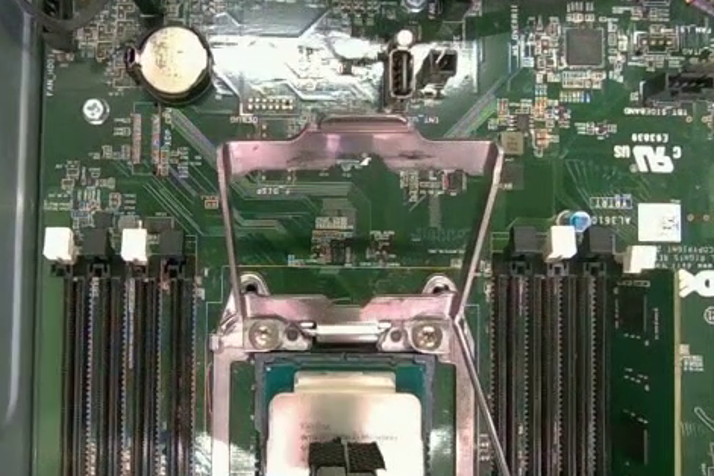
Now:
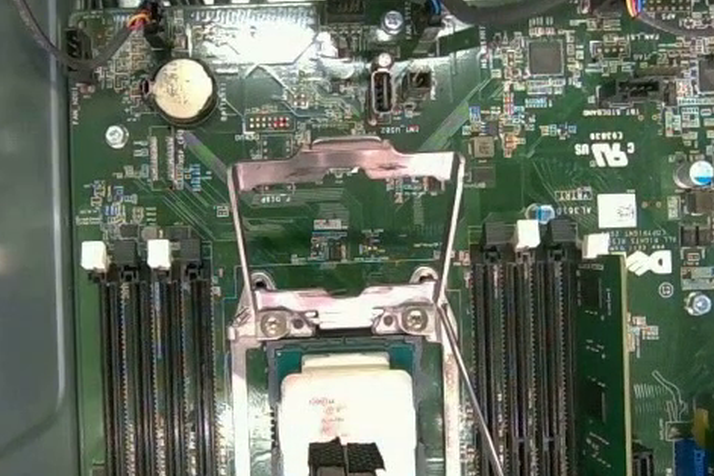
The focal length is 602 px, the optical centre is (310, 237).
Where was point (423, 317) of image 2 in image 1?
[437, 334]
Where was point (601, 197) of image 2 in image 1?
[642, 207]
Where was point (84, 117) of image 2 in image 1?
[59, 88]
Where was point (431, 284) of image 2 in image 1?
[448, 296]
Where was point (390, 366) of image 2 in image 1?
[396, 388]
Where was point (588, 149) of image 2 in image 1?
[629, 151]
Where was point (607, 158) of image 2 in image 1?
[649, 163]
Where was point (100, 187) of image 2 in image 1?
[73, 168]
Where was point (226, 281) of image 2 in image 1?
[212, 282]
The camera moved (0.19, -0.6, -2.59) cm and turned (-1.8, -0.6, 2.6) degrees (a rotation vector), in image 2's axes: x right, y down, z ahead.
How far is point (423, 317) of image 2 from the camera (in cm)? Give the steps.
Same point in image 1: (437, 334)
Lens distortion: small
Corrected for the turn = (437, 334) rotated by (1.8, 0.6, -2.6) degrees = (447, 309)
Shift in x = 447 − 423 = 24 px
Pixels from centre = 447 − 310 = 137 px
Depth = (focal length × move right − pixels from centre × move ahead) / shift = (602 × 0.19 − 137 × (-2.59)) / 24 = (114.38 − (-354.83)) / 24 = 469.21 / 24 = 19.6 cm
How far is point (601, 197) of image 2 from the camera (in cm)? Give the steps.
Same point in image 1: (642, 207)
Lens distortion: small
Corrected for the turn = (642, 207) rotated by (1.8, 0.6, -2.6) degrees = (649, 172)
Shift in x = 649 − 601 = 48 px
Pixels from centre = 649 − 310 = 339 px
Depth = (focal length × move right − pixels from centre × move ahead) / shift = (602 × 0.19 − 339 × (-2.59)) / 48 = (114.38 − (-878.01)) / 48 = 992.39 / 48 = 20.7 cm
